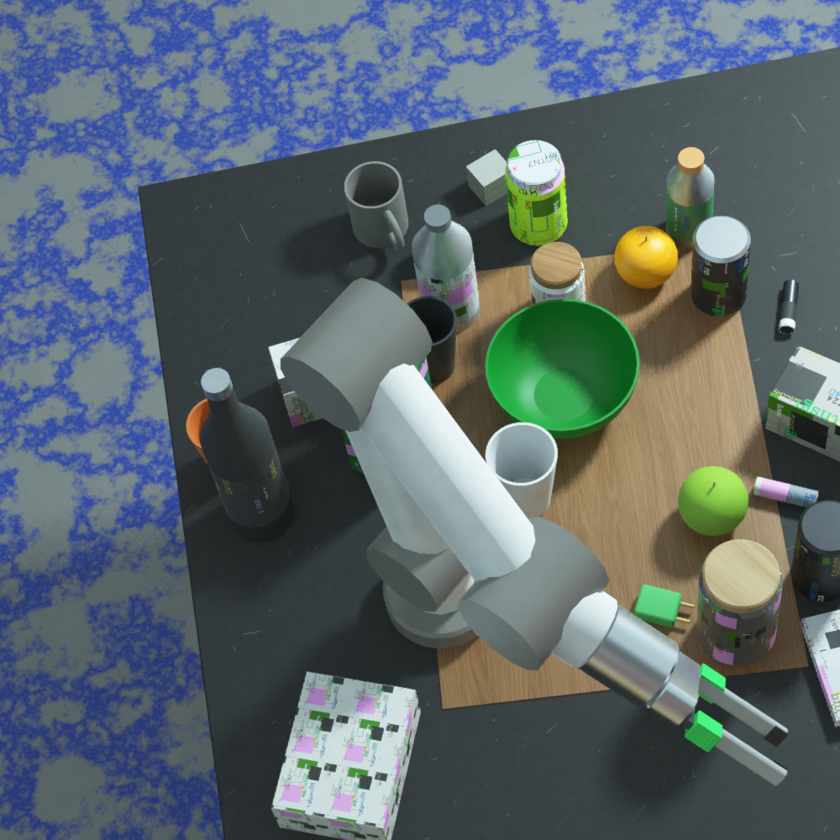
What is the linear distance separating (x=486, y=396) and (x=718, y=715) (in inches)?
18.74

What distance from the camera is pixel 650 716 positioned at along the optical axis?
225.3cm

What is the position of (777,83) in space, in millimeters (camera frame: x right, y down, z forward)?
(454, -427, 2657)

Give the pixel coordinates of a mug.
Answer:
(376, 205)

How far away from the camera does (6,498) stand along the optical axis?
3.306 m

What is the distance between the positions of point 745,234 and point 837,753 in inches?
23.60

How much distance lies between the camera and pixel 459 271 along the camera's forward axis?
2410mm

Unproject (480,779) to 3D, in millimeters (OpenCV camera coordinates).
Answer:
(64, 383, 2236)

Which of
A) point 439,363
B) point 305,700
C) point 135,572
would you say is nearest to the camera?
point 305,700

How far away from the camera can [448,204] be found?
2612 millimetres

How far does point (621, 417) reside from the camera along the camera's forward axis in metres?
2.437

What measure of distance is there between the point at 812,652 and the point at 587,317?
1.553 feet

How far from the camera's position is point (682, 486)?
2.326 metres

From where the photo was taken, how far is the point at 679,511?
2333 millimetres

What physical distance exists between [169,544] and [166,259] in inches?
29.26

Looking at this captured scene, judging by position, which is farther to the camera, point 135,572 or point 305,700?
point 135,572

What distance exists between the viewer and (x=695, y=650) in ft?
7.493

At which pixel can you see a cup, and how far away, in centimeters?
(524, 464), 238.4 centimeters
